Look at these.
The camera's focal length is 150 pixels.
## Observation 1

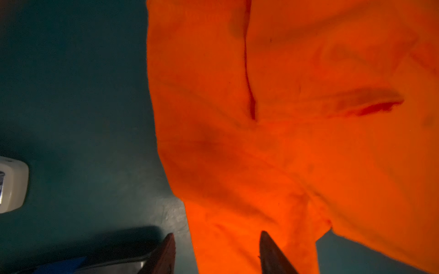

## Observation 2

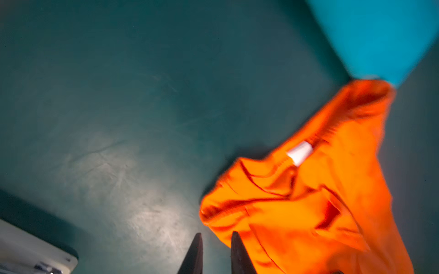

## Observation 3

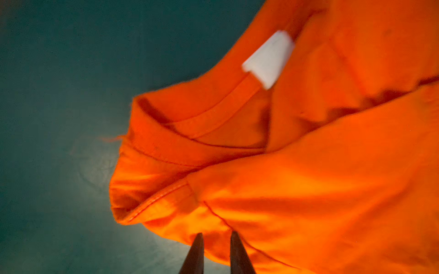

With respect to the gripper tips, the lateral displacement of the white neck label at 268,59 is 0.031 meters to the right.
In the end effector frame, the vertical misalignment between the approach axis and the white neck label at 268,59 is 0.087 meters up.
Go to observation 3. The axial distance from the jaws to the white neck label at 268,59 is 0.040 meters.
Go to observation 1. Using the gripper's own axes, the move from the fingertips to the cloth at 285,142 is 0.068 meters to the right, 0.016 meters up and 0.074 meters forward.
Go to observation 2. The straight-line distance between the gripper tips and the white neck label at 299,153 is 0.138 meters.
